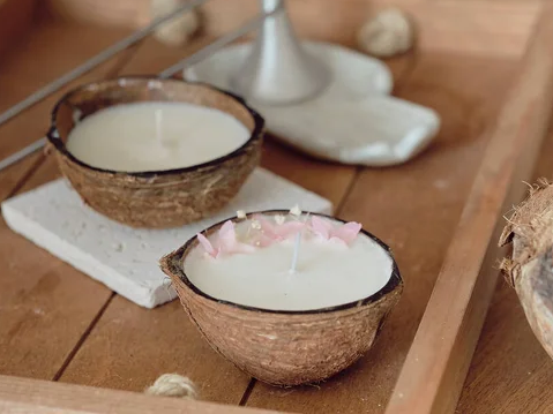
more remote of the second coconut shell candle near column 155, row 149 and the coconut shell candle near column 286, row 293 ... second coconut shell candle
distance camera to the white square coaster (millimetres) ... 736
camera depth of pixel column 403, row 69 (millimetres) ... 913
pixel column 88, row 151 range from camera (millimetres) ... 746
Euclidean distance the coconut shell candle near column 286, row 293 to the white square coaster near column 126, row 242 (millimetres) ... 120
